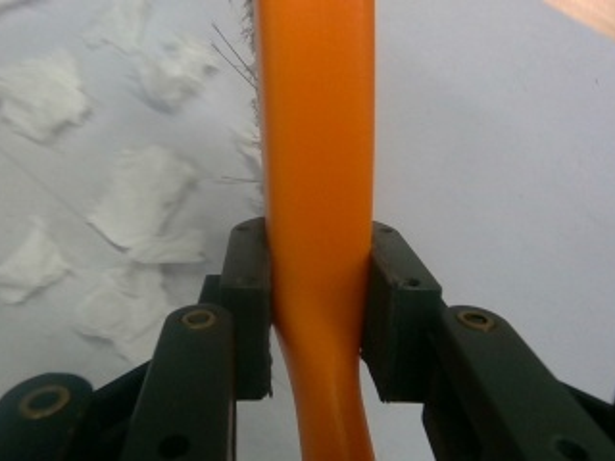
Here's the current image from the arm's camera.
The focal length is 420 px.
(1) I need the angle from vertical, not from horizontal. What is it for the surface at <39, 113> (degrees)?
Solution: 88 degrees
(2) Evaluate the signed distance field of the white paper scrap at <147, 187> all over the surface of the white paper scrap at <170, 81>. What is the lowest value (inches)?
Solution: 1.0 inches
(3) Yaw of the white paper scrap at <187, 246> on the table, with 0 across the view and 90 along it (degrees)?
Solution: 7 degrees
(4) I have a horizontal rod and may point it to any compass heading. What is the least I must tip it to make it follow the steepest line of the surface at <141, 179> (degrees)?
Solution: 5 degrees
